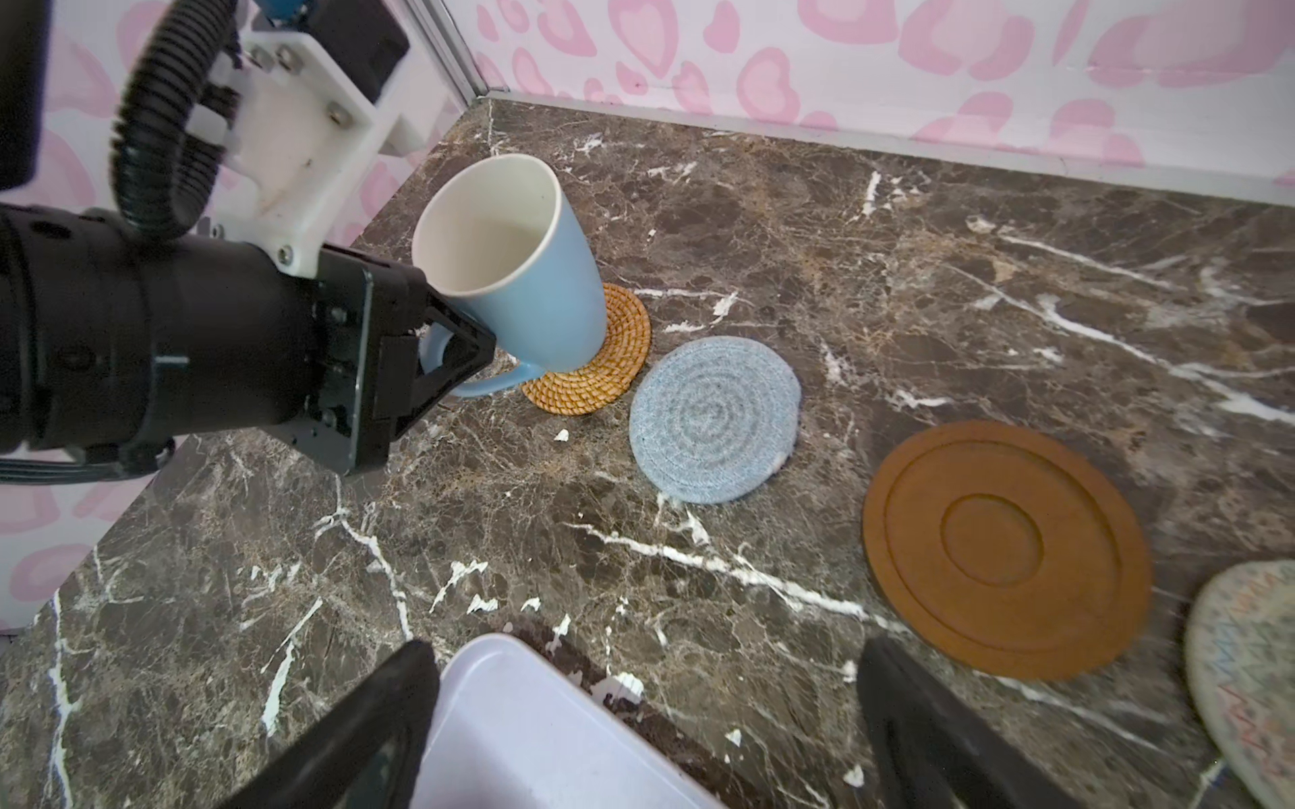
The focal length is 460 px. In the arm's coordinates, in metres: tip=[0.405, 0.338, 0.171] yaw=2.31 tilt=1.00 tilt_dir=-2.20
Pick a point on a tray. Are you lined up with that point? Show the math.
Tray: at (533, 729)
Going straight down, the gripper lands at: (735, 664)
Error right in the picture ≈ -0.108 m
Error up in the picture ≈ -0.026 m
Picture right, in the arm's axes = (cos(yaw), sin(yaw)) = (cos(2.31), sin(2.31)) = (-0.674, 0.739)
Picture up, in the arm's axes = (-sin(yaw), cos(yaw)) = (-0.739, -0.674)
Move = error right * picture right + error up * picture up = -0.108 * (-0.674, 0.739) + (-0.026) * (-0.739, -0.674) = (0.092, -0.062) m
New position = tip + move = (0.405, 0.338) + (0.092, -0.062) = (0.497, 0.276) m
Length of the move = sqrt(0.092^2 + (-0.062)^2) = 0.111 m
Lined up (within 0.02 m)? 0.111 >= 0.02, so no
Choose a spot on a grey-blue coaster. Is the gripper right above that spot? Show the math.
Grey-blue coaster: at (715, 420)
Going straight down, the gripper lands at: (735, 664)
Error right in the picture ≈ 0.003 m
Error up in the picture ≈ 0.125 m
Picture right, in the arm's axes = (cos(yaw), sin(yaw)) = (cos(2.31), sin(2.31)) = (-0.674, 0.739)
Picture up, in the arm's axes = (-sin(yaw), cos(yaw)) = (-0.739, -0.674)
Move = error right * picture right + error up * picture up = 0.003 * (-0.674, 0.739) + 0.125 * (-0.739, -0.674) = (-0.094, -0.082) m
New position = tip + move = (0.405, 0.338) + (-0.094, -0.082) = (0.311, 0.256) m
Length of the move = sqrt((-0.094)^2 + (-0.082)^2) = 0.125 m
Lined up (within 0.02 m)? 0.125 >= 0.02, so no
